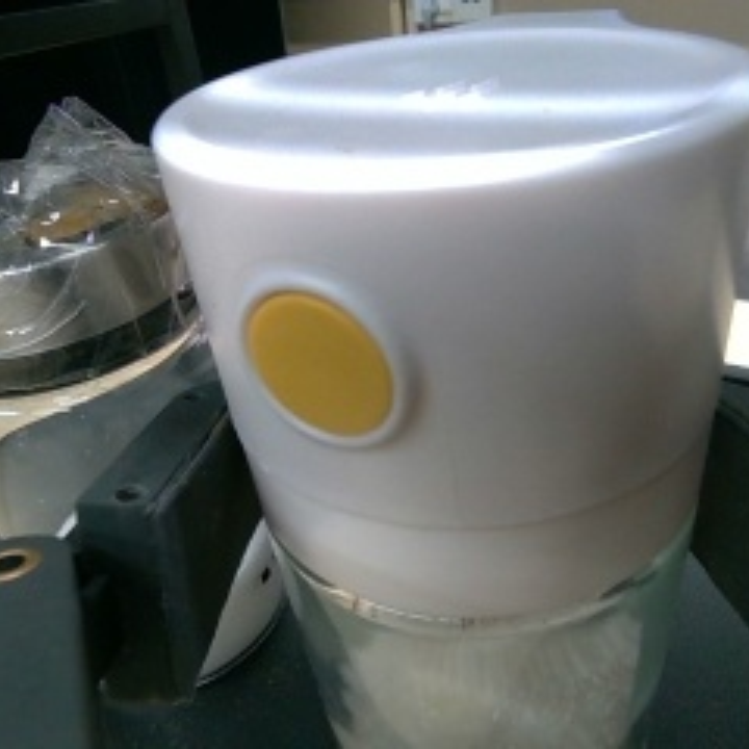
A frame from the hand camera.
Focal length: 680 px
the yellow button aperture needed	12 mm
